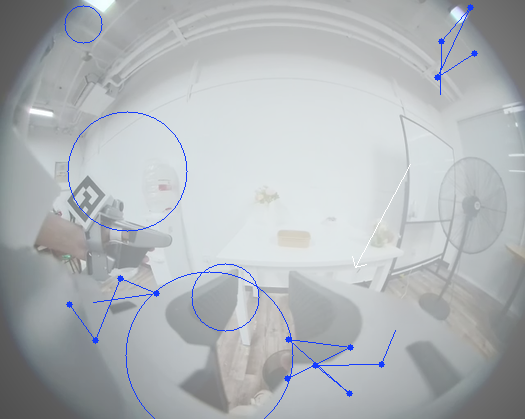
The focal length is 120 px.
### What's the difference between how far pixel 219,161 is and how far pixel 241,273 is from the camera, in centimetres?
Pixel 219,161 is 51cm farther back.

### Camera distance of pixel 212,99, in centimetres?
Around 93cm.

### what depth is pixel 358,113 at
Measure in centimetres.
It's 84cm away.

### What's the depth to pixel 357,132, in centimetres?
The camera is 87cm from pixel 357,132.

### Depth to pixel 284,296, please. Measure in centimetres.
It's 108cm away.

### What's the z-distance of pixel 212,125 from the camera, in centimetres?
About 97cm from the camera.

